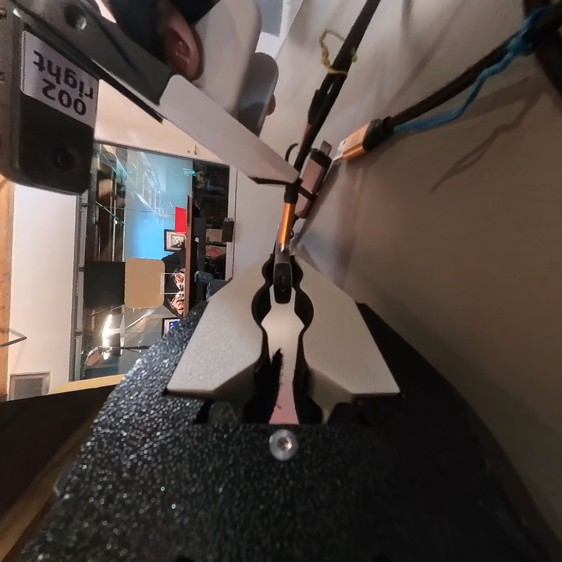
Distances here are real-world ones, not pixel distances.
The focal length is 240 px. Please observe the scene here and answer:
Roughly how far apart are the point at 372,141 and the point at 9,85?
0.196 m

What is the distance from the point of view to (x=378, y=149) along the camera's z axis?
118 millimetres

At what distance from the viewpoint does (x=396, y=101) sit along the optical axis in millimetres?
108

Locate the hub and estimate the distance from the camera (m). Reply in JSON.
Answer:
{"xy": [282, 282], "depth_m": 0.112}

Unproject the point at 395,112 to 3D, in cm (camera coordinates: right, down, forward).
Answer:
(5.2, -7.8, 10.8)

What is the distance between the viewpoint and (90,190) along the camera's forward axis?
11.286 feet

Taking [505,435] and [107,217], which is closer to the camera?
[505,435]

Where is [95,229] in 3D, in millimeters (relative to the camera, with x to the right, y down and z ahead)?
(-2691, -742, 3428)

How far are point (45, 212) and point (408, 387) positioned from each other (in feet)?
14.856

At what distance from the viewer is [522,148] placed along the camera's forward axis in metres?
0.064

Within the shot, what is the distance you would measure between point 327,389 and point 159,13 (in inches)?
6.20

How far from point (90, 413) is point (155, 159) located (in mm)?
4172

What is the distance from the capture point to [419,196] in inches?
3.72

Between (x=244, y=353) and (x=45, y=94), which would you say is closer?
(x=244, y=353)

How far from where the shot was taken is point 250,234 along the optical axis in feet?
1.331

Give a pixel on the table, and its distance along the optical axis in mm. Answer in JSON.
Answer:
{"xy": [441, 273], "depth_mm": 85}

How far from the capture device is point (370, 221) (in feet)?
0.397

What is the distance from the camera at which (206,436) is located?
51 mm

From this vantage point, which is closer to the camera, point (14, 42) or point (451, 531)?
point (451, 531)
